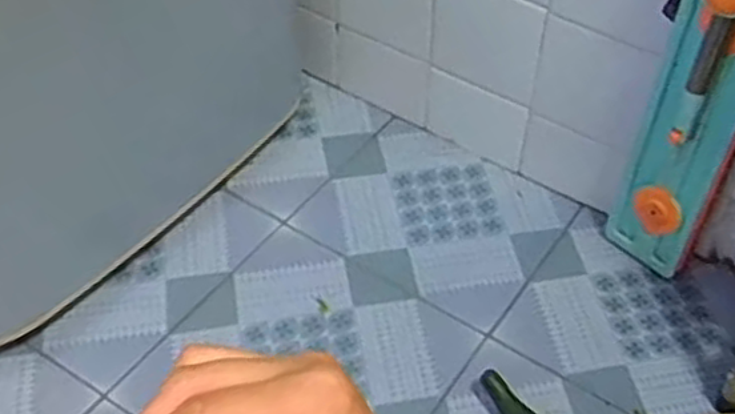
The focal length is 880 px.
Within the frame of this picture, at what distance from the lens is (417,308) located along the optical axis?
1027 mm

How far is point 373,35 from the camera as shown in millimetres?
1173

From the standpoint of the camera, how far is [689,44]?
2.804ft

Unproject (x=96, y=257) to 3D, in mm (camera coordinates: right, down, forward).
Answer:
(-312, 59, 1049)

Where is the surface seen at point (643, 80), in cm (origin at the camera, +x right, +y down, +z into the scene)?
(30.3, -13.9, 94.6)

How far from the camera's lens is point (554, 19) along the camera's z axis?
3.225ft

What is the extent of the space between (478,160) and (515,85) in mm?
132

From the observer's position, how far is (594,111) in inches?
40.56

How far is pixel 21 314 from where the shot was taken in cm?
97.1

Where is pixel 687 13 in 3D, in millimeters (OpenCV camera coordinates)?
(314, -190, 841)

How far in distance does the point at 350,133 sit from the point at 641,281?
433 millimetres

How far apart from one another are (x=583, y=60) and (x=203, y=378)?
2.566 feet

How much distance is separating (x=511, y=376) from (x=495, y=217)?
0.23 meters

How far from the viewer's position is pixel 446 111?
1.19 meters

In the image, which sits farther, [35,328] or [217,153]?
[217,153]

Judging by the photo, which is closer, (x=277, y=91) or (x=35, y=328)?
(x=35, y=328)

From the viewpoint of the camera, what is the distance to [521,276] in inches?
41.44

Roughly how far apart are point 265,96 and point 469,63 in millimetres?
268

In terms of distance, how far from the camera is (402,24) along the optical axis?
1.14 m

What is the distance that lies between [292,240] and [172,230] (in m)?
0.15
